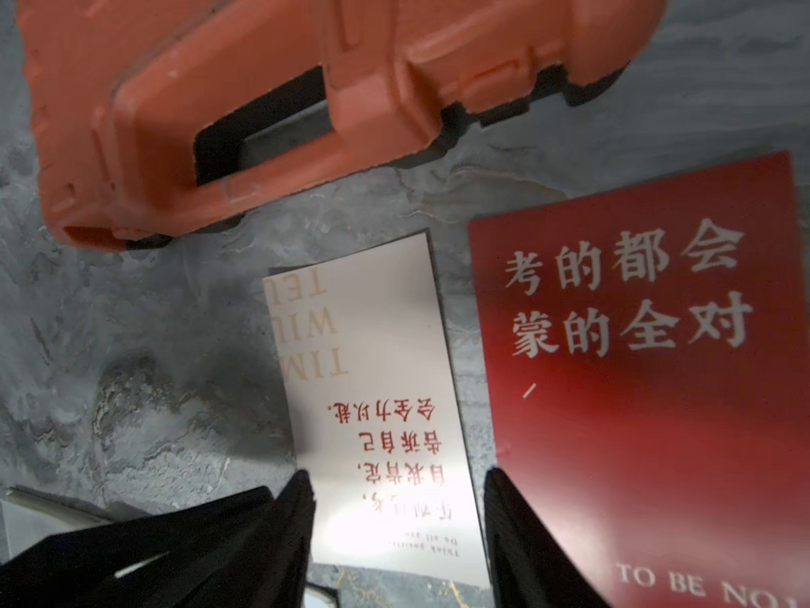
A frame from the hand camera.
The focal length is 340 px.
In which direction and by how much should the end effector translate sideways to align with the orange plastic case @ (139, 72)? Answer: left: 0.100 meters
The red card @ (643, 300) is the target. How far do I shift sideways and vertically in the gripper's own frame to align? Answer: right: 0.082 meters; up: 0.035 meters
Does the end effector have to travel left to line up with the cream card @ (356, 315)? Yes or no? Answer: yes
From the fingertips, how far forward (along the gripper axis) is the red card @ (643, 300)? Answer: 0.041 meters
